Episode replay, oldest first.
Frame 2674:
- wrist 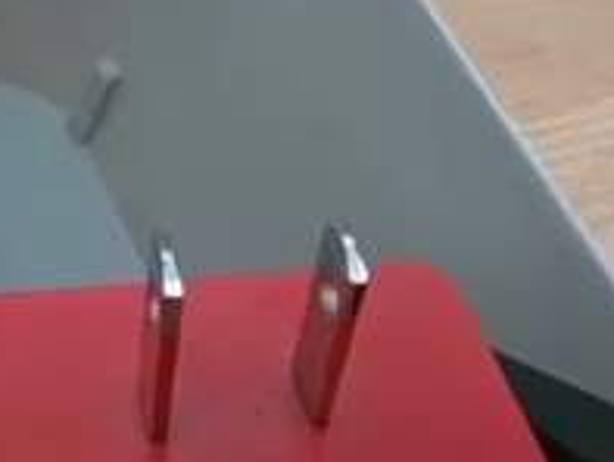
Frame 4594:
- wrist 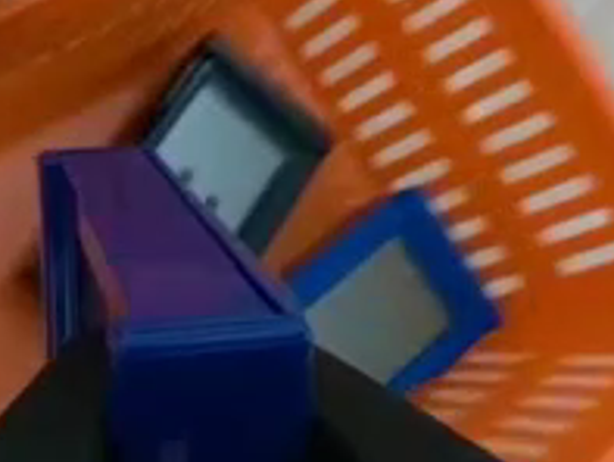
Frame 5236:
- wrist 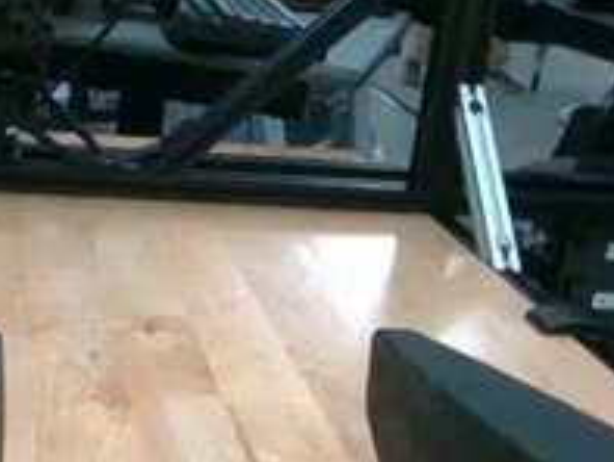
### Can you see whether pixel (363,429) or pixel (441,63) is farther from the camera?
pixel (441,63)

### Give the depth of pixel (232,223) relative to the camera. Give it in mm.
around 740 mm

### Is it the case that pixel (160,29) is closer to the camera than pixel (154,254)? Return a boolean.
false

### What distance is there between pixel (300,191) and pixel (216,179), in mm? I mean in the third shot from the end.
around 20 mm

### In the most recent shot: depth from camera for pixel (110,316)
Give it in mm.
around 560 mm

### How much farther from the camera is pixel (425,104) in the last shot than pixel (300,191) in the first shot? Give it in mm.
666 mm

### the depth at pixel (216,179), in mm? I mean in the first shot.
around 164 mm

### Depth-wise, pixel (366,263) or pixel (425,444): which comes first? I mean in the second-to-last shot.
pixel (425,444)

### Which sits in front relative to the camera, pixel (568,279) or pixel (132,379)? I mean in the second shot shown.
pixel (132,379)

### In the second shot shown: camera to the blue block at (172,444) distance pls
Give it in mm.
around 78 mm

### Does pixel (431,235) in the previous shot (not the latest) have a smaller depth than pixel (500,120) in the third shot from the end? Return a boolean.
false

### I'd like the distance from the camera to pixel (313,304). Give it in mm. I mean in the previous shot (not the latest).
around 210 mm

